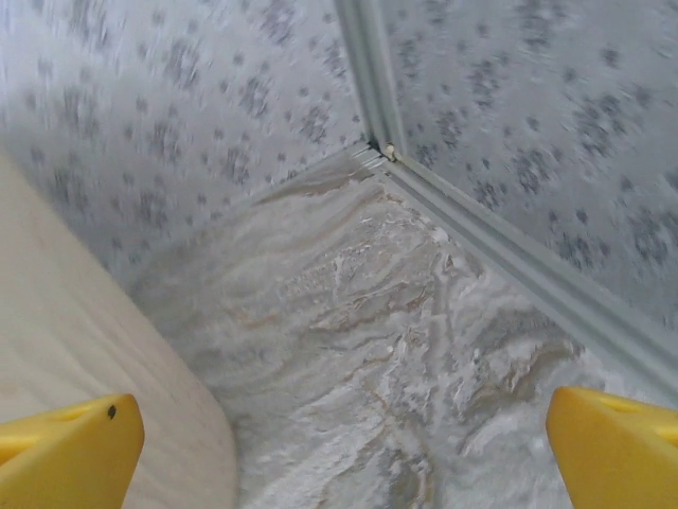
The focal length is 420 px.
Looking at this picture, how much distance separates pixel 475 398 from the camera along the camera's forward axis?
27.3 centimetres

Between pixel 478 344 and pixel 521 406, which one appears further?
pixel 478 344

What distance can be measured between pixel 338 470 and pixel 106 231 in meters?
0.399

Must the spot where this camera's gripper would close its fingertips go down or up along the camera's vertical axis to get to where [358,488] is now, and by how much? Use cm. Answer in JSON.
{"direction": "down", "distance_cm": 11.0}

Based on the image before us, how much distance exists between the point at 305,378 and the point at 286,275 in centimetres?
11.8

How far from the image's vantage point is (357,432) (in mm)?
280

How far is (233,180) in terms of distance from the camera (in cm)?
53.3

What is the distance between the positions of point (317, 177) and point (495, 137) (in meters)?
0.216

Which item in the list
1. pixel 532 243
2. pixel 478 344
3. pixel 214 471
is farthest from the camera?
pixel 532 243

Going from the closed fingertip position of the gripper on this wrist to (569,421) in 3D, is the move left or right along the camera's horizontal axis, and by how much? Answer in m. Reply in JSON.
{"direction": "right", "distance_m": 0.047}

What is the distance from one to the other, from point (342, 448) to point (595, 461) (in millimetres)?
222

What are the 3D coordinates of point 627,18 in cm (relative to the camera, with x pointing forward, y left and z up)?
(22.9, -16.0, 13.2)

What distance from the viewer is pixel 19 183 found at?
164 mm

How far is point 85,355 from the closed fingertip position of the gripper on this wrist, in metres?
0.131

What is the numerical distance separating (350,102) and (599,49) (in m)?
0.336

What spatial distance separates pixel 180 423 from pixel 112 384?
0.195 feet

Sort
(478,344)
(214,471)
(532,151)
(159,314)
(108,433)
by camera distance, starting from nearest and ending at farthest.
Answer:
(108,433), (214,471), (478,344), (532,151), (159,314)

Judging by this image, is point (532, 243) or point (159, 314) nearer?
point (532, 243)

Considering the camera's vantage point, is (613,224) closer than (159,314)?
Yes

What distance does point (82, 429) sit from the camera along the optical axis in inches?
2.90

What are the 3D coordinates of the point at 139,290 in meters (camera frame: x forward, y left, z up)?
(0.460, 0.225, -0.039)

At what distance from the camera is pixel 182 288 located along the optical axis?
0.437 metres

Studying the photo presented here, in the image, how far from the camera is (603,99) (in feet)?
0.873

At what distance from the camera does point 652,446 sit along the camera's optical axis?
0.212ft

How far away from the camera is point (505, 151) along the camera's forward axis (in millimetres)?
381

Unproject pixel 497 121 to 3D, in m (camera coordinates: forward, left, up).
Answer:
(0.371, -0.141, 0.120)

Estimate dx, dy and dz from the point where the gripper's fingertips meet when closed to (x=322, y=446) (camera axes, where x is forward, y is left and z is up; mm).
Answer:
(186, 13, -95)
